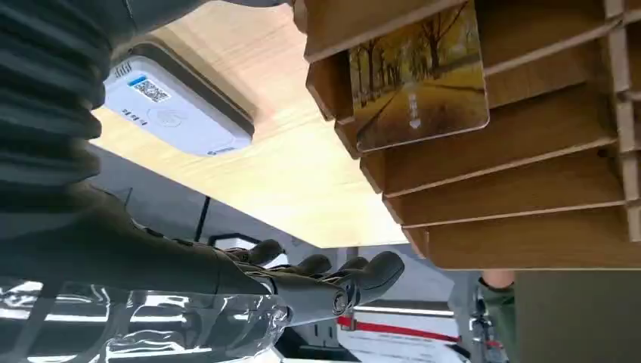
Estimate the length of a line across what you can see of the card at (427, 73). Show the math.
Actual span ≈ 5.4 cm
Endpoints: (351, 88), (481, 63)
Span in the image = √((481 − 351)² + (88 − 63)²) = 132 px
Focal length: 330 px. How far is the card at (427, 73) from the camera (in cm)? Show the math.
Depth = focal length × actual span ÷ span in the image = 330 × 5.4 ÷ 132 = 13.5 cm
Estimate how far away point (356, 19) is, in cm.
13.0
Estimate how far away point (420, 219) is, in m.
0.197
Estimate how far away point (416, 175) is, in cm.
18.0
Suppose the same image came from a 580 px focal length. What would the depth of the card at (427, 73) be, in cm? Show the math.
Depth = focal length × actual span ÷ span in the image = 580 × 5.4 ÷ 132 = 23.7 cm
